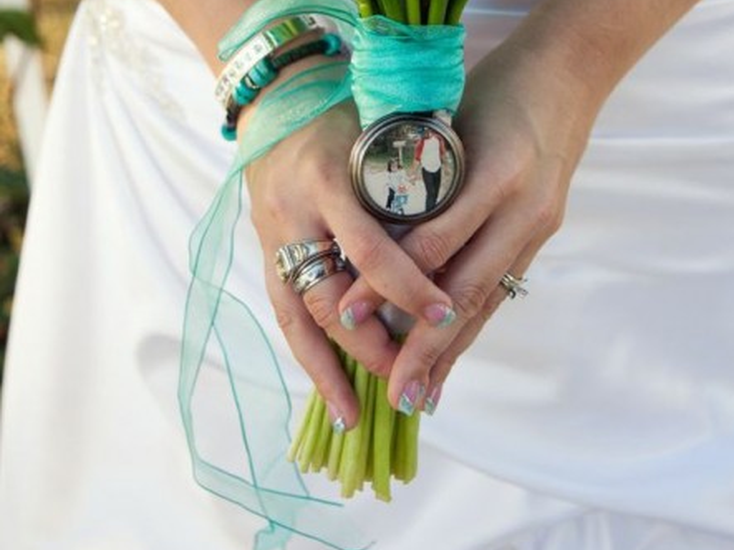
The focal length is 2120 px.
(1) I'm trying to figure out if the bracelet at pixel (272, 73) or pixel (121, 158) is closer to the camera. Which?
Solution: bracelet at pixel (272, 73)
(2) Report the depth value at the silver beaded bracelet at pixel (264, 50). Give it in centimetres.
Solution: 100.5
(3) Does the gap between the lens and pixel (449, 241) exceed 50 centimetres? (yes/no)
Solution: yes
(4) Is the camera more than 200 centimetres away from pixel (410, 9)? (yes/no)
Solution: no
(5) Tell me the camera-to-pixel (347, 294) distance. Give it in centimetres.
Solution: 96.6
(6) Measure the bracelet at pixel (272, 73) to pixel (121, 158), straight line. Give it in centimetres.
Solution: 25.4
